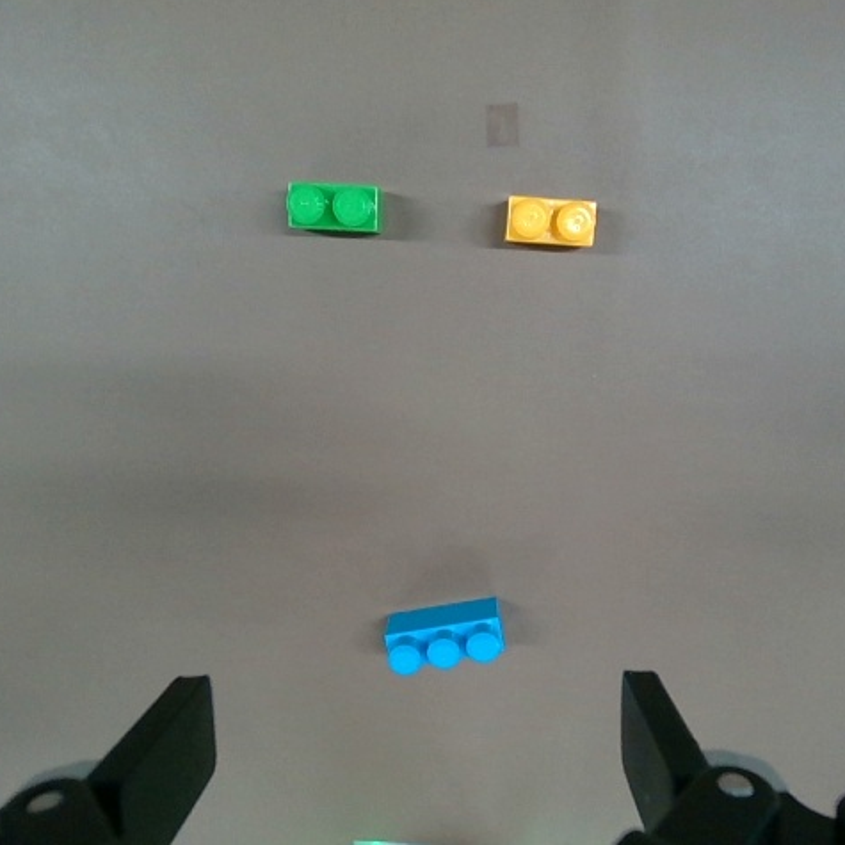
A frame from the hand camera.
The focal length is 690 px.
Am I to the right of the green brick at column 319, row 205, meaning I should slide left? yep
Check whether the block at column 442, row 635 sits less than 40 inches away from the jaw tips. yep
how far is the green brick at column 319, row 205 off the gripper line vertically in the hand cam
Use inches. To line the gripper up with the green brick at column 319, row 205 in its own frame, it must move 7.3 inches up.
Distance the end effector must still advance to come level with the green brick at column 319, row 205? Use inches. Moving straight along its axis, the tool tip reaches the level of the green brick at column 319, row 205 after 12.6 inches.
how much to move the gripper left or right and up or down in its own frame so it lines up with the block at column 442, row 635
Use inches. The in-plane displacement from the gripper axis to the block at column 442, row 635 amounts to 0.3 inches left and 5.6 inches down.
